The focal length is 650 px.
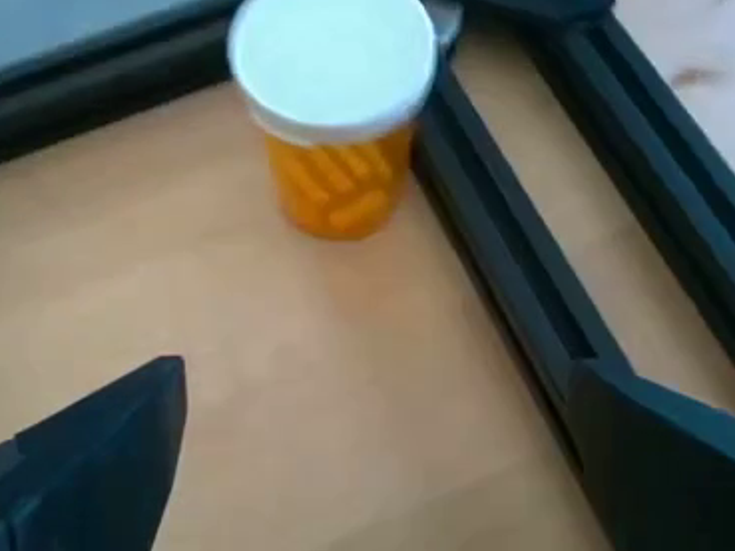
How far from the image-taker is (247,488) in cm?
16.9

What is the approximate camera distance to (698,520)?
0.083 metres

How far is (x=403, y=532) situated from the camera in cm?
16.6

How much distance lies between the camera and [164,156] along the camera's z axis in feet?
0.676

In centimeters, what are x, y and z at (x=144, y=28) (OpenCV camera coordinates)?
(-7.1, -7.9, 19.9)

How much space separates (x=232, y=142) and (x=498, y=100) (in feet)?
0.294

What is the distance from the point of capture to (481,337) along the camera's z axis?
0.608ft

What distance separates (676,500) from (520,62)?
6.67 inches

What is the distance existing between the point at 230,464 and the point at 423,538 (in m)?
0.054

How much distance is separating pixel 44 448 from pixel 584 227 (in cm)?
16.9

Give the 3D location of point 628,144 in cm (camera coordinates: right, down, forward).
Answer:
(7.5, -3.8, 19.0)

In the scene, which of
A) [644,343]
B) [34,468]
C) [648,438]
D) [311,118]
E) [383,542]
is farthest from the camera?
[644,343]

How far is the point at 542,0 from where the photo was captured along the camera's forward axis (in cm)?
20.1

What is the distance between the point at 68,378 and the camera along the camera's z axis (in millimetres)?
179

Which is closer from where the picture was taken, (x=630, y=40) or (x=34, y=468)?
(x=34, y=468)

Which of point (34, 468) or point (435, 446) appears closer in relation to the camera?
point (34, 468)

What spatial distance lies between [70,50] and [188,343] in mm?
101

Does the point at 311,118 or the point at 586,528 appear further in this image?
the point at 586,528

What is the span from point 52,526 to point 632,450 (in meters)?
0.078

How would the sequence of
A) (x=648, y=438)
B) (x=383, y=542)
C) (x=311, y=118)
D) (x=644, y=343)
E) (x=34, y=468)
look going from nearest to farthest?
1. (x=34, y=468)
2. (x=648, y=438)
3. (x=311, y=118)
4. (x=383, y=542)
5. (x=644, y=343)

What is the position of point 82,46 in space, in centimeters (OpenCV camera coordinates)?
(-9.0, -7.3, 19.6)

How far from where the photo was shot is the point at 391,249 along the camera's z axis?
0.641ft

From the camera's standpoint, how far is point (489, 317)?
0.187 metres
